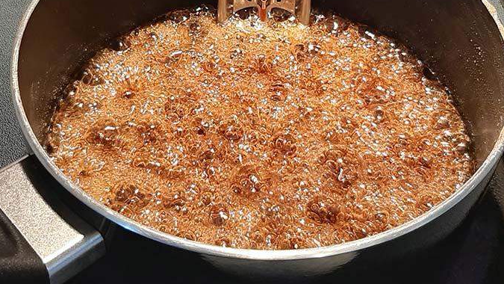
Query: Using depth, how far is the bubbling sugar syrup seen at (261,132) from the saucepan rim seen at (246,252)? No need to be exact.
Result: ~12cm
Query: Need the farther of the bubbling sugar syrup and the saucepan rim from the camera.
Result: The bubbling sugar syrup
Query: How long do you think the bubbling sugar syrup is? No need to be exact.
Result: ~20cm
